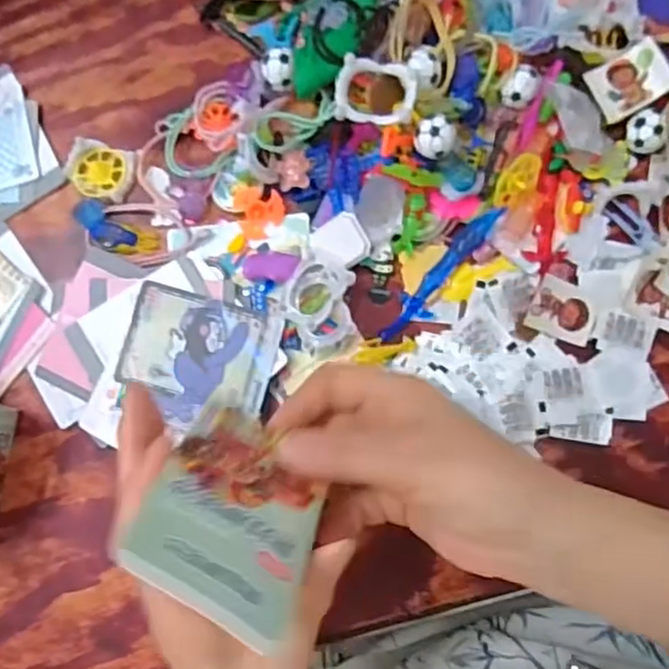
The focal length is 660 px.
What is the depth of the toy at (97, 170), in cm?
40.6
